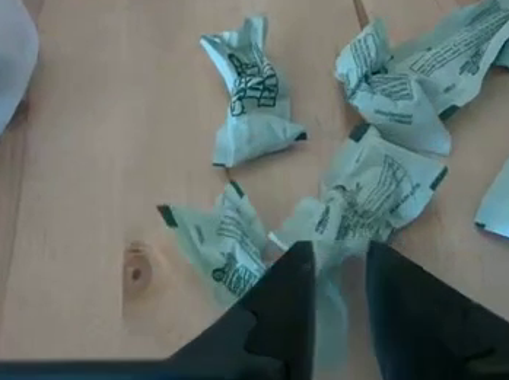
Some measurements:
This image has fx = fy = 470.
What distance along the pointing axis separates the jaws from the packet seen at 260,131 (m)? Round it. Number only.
0.04
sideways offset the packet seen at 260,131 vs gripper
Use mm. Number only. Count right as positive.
-21
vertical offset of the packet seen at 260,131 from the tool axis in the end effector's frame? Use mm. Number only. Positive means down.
-22
